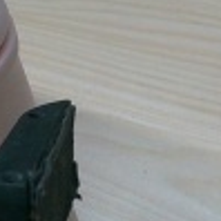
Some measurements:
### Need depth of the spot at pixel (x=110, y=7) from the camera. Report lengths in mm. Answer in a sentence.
Judging by eye, the spot at pixel (x=110, y=7) is 354 millimetres from the camera.

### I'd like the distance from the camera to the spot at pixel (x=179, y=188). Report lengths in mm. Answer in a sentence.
In camera coordinates, the spot at pixel (x=179, y=188) has a depth of 243 millimetres.

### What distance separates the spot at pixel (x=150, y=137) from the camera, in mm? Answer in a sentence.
The spot at pixel (x=150, y=137) has a depth from the camera of 268 millimetres.

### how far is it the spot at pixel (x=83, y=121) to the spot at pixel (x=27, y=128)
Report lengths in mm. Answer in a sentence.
A straight line from the spot at pixel (x=83, y=121) to the spot at pixel (x=27, y=128) would be 193 millimetres long.

